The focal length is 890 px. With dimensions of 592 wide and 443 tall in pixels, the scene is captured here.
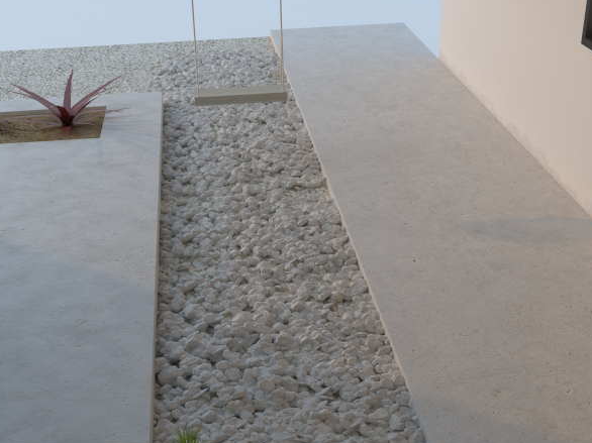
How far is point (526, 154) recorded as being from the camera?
4683 millimetres

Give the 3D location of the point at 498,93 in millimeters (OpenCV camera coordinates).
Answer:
(1140, -723, 5118)

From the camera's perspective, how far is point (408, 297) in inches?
134

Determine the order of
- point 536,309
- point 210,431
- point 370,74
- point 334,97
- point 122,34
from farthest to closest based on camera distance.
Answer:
point 122,34 → point 370,74 → point 334,97 → point 536,309 → point 210,431

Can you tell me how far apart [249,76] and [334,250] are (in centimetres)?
252

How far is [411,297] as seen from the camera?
3.42 meters

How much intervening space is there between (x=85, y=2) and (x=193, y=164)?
24.6ft

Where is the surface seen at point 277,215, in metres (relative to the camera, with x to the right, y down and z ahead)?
(-0.09, -0.03, 4.12)

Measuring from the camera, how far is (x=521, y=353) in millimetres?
3074

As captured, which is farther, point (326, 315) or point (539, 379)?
point (326, 315)

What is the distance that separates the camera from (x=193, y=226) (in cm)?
410

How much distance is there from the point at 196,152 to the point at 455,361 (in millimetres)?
2283

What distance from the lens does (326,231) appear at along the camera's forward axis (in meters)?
4.04

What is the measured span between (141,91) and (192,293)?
8.92 feet

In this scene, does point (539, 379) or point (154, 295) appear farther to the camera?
point (154, 295)

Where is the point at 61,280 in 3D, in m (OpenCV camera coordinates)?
(-0.92, 0.23, 3.44)

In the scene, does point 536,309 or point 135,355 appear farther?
point 536,309

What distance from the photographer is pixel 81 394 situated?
9.14 feet

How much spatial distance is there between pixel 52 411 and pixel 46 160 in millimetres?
2125

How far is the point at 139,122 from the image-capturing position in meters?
5.06

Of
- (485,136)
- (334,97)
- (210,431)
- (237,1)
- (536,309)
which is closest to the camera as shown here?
(210,431)

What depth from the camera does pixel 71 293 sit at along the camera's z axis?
3.35 m

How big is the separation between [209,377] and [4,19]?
8.89 meters
